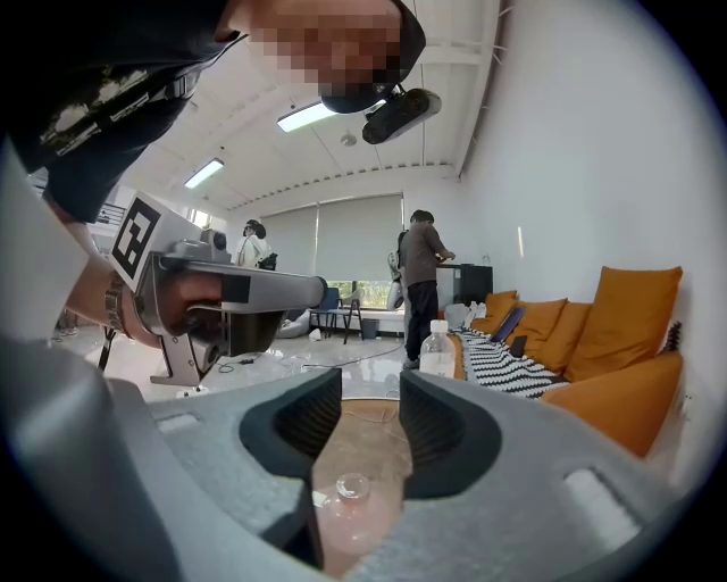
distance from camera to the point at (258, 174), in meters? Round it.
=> 2.81 m
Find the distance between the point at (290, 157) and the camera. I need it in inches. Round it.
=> 98 in
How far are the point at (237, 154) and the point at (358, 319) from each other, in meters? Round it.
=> 3.74 m
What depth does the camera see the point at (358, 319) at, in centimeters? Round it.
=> 308 cm
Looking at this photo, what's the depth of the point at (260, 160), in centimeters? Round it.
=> 243 cm
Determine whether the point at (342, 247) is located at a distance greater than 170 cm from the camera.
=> Yes
